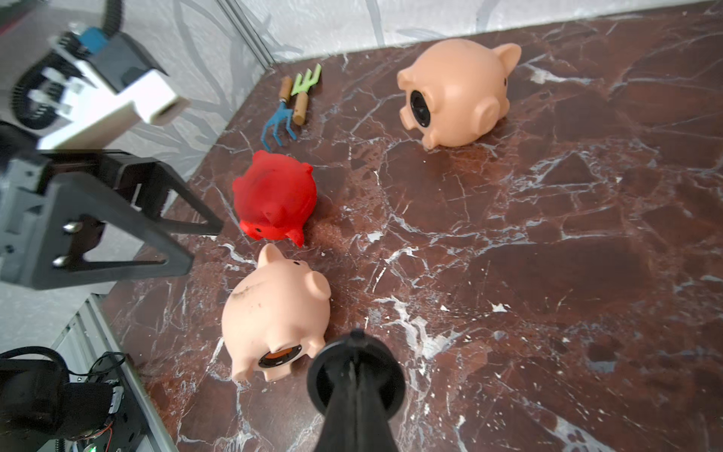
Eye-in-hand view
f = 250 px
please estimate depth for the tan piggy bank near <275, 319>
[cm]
23.6

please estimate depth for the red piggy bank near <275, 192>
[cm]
32.7

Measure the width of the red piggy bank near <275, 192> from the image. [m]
0.113

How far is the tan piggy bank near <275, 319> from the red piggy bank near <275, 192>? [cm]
15.4

